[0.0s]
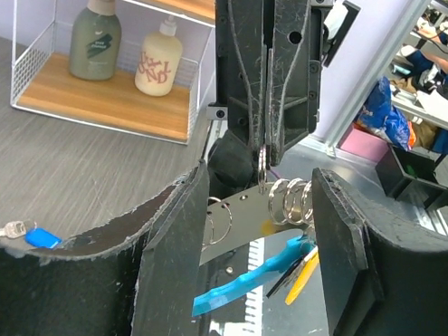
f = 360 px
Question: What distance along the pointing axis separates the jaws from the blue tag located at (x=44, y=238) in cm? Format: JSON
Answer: {"estimate_cm": 10.2}

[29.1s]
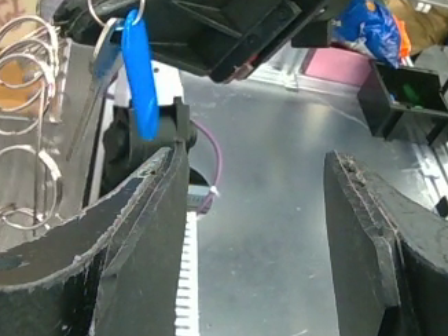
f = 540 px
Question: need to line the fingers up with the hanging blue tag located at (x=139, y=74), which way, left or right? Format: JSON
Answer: {"estimate": "left"}

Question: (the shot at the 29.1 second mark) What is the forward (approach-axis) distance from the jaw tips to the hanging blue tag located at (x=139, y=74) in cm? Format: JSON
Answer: {"estimate_cm": 3.9}

